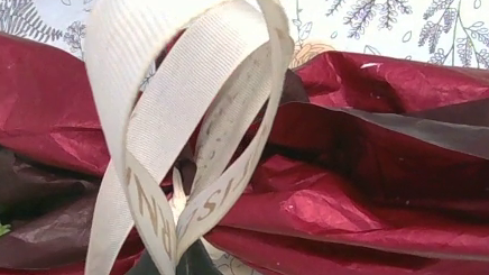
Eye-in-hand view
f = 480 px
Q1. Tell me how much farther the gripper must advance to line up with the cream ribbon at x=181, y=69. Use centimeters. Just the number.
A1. 4.5

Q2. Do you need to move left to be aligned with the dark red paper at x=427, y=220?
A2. no

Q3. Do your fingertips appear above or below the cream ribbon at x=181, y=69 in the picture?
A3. below

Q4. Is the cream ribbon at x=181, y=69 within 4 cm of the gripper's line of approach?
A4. yes

